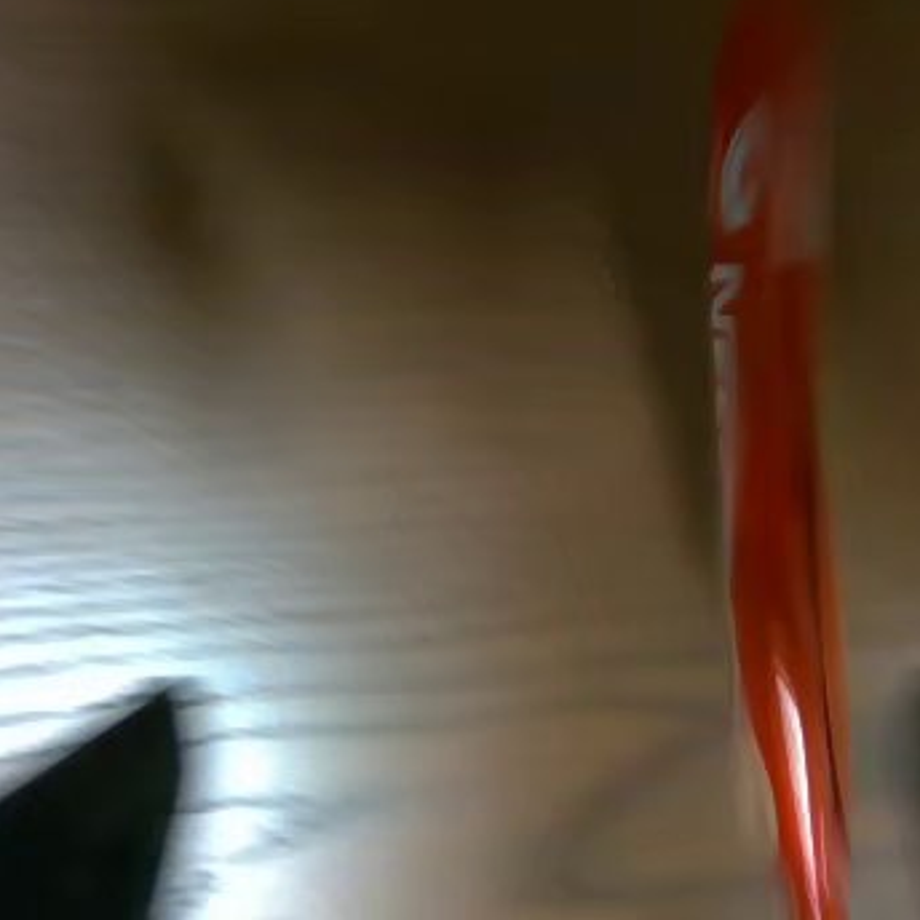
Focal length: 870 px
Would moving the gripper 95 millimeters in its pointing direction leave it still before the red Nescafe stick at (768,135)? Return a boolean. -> true
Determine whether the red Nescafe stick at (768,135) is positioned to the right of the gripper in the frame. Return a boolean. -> true
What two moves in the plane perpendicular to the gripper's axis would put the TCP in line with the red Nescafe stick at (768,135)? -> right by 47 millimeters, up by 53 millimeters
